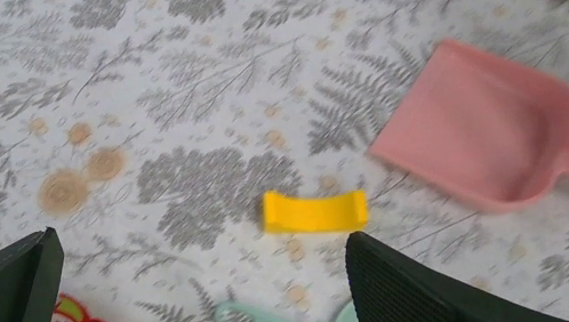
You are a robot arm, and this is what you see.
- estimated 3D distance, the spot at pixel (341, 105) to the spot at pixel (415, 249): 13.6 centimetres
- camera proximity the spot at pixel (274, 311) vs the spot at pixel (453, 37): the spot at pixel (274, 311)
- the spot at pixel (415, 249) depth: 38.8 centimetres
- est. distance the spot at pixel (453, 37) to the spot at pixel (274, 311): 30.8 centimetres
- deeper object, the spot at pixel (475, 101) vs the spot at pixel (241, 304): the spot at pixel (475, 101)
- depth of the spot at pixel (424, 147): 43.0 centimetres
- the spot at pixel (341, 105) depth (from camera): 44.0 centimetres
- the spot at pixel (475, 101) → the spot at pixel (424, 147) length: 7.0 centimetres
